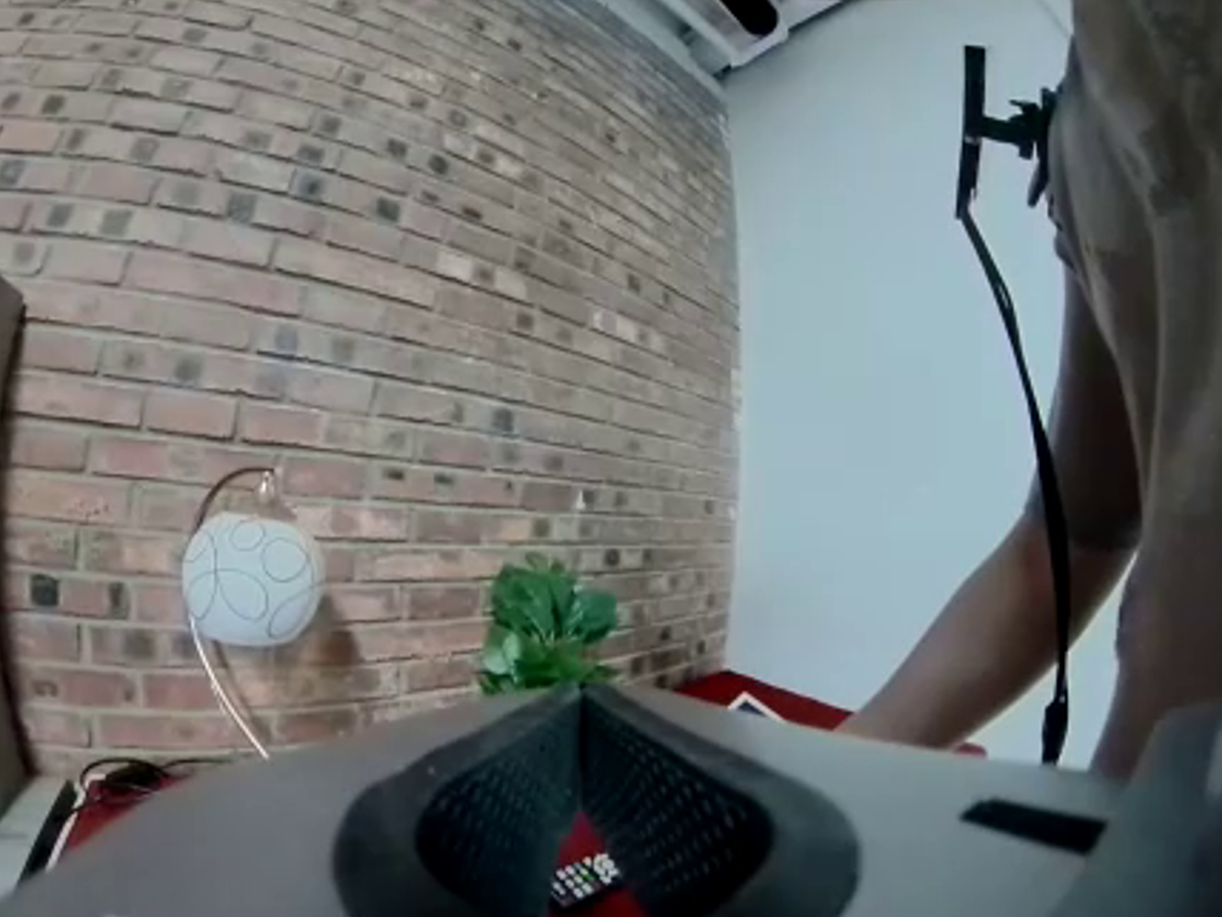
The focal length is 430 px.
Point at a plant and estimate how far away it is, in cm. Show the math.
Location: (549, 624)
Opposite edges: (492, 622), (612, 629)
Size in pixels = √((612 - 492)² + (629 - 622)²) = 120 px
Actual size ≈ 17.7 cm
Distance from the camera = focal length × actual size / size in pixels = 430 × 17.7 / 120 = 63.4 cm
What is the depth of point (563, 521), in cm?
77.6
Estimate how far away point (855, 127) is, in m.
0.901
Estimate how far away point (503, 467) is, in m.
0.706
